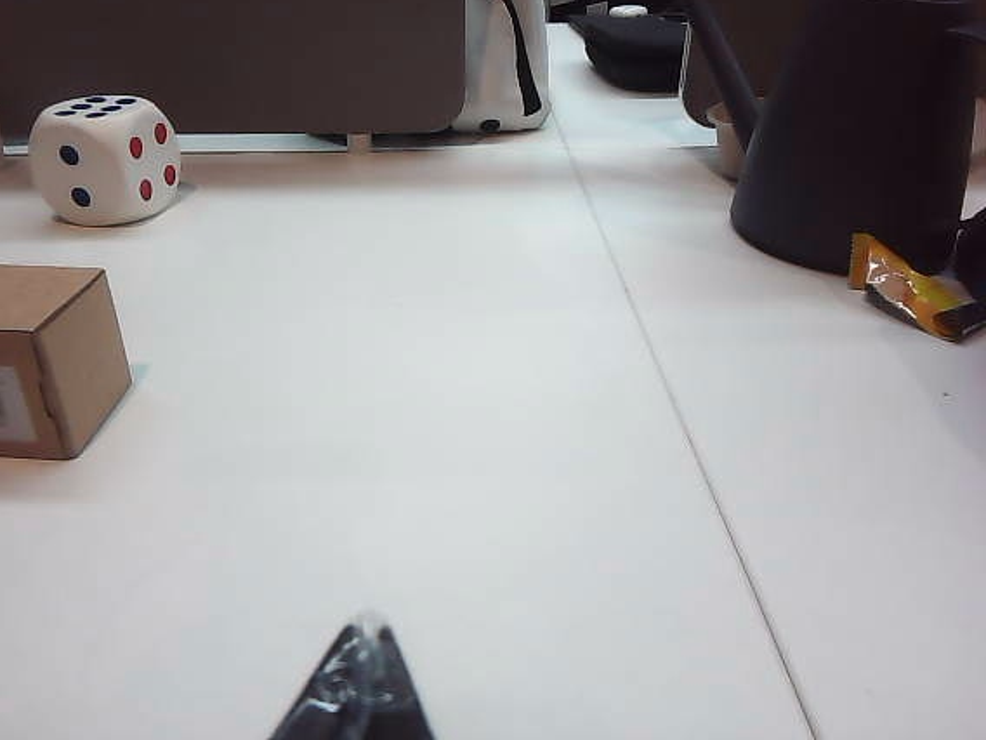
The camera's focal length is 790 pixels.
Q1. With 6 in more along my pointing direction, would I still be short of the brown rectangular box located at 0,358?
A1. Yep.

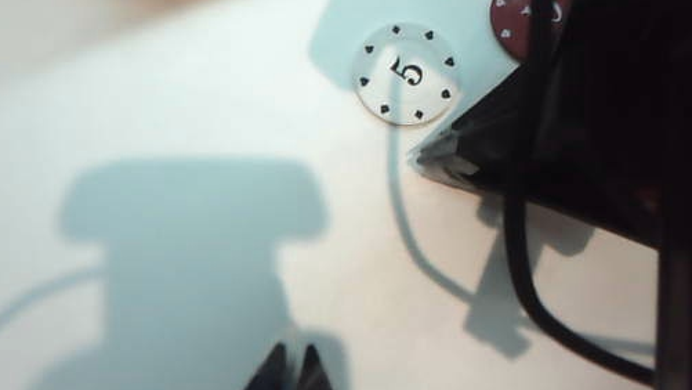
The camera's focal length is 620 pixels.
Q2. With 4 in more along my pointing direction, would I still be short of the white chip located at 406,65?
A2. Yep.

